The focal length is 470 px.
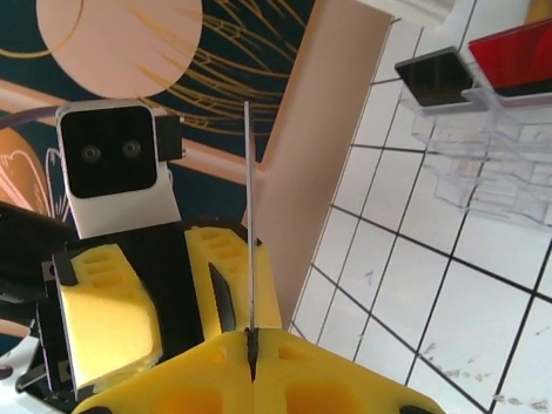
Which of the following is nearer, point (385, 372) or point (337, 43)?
point (385, 372)

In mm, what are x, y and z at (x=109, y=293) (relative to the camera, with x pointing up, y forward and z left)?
(-28, 149, 54)

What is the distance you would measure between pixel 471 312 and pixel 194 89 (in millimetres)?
523

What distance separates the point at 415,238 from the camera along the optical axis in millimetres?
521

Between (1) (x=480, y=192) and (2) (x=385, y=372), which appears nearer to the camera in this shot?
(1) (x=480, y=192)

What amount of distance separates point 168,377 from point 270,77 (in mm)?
733

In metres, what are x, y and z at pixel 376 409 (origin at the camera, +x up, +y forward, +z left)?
(-0.027, 0.065, -0.013)

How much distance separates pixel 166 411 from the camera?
0.229ft

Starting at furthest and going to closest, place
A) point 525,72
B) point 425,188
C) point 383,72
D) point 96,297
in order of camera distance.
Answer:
point 383,72
point 425,188
point 525,72
point 96,297

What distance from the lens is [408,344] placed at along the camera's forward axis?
485 mm

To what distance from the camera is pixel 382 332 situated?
1.739ft

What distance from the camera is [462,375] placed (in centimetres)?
40.8

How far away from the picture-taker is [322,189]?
2.579ft

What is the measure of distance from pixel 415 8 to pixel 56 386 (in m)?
0.56

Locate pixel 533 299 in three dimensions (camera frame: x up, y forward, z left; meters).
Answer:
(-0.070, 0.364, -0.194)

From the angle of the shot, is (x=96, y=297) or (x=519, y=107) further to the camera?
(x=519, y=107)

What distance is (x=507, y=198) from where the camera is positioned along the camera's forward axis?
0.41 m

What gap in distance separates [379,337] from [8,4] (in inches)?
27.16

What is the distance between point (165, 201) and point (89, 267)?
66mm

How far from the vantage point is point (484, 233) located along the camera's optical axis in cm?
42.7

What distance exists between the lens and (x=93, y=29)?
684 mm

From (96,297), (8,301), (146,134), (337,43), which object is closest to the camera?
(96,297)

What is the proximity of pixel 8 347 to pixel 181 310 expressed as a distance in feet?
2.23
